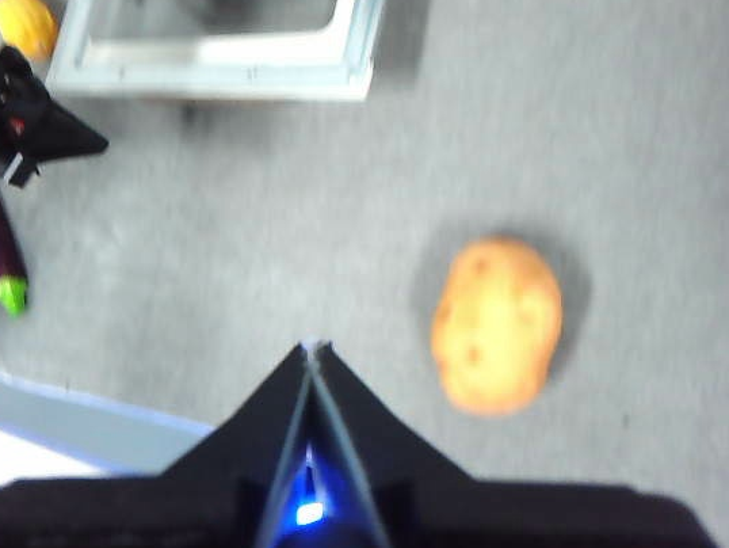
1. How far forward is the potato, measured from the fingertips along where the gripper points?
Roughly 16.1cm.
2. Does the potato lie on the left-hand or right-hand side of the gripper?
Right.
